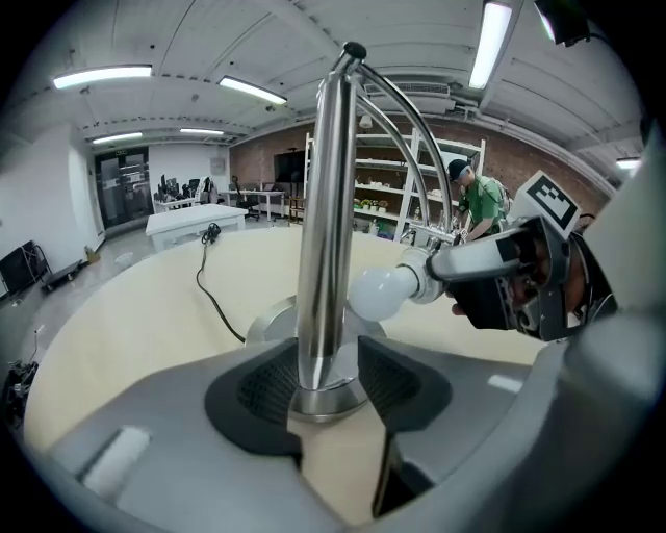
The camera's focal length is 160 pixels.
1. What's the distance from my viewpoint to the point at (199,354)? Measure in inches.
5.5
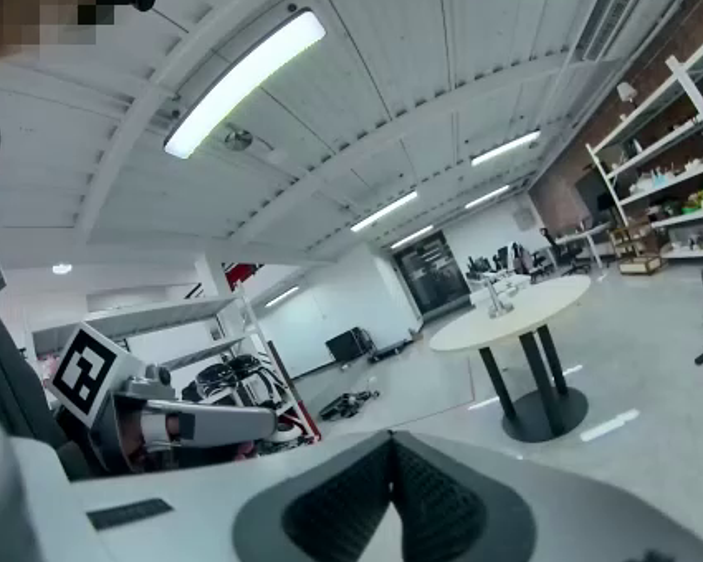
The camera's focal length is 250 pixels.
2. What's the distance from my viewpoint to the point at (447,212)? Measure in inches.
227.6
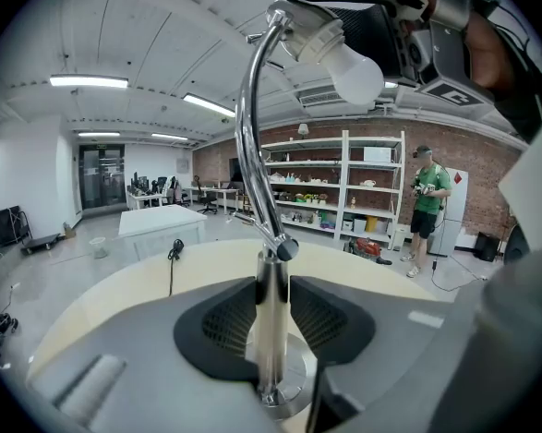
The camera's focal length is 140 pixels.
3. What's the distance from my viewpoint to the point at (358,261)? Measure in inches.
18.6
